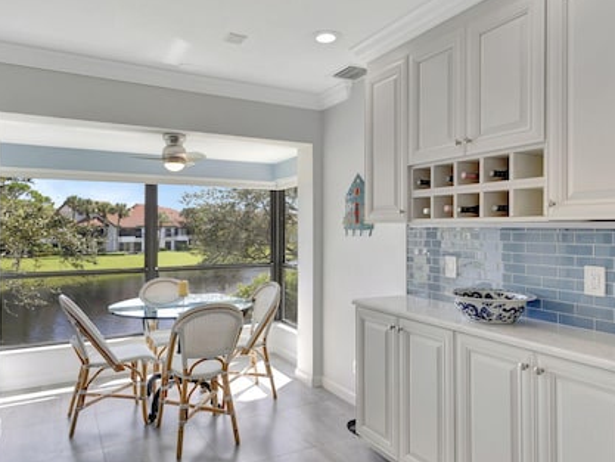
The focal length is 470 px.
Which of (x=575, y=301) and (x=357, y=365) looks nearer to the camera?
(x=575, y=301)

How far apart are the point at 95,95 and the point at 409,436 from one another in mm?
2982

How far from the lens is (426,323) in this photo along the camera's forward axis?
8.15ft

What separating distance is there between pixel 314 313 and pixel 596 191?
2823mm

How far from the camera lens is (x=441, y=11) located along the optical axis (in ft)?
7.96

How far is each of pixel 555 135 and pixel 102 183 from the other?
459cm

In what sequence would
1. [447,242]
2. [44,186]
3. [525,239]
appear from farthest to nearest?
[44,186]
[447,242]
[525,239]

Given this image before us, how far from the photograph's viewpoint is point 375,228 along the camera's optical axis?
3.64m

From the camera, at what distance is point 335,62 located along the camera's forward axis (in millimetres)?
3347

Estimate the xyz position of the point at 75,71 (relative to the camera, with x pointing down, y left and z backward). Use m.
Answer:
(-1.10, 1.60, -3.12)

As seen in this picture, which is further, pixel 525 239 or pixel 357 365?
pixel 357 365

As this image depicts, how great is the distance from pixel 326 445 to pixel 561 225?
2.06m

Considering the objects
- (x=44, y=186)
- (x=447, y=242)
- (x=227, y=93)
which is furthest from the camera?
(x=44, y=186)

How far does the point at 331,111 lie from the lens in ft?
13.6

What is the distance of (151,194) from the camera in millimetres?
5393

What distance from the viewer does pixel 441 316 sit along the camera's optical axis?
2510 millimetres

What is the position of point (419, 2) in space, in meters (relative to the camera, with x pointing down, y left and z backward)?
(-1.21, -0.59, -2.45)

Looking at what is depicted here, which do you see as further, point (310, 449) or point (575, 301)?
point (310, 449)

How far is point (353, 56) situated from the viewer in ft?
10.6

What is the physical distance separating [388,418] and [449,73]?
77.3 inches

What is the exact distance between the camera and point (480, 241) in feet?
9.00

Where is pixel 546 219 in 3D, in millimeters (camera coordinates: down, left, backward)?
(-53, -1003, -2003)

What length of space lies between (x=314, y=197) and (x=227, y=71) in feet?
4.48
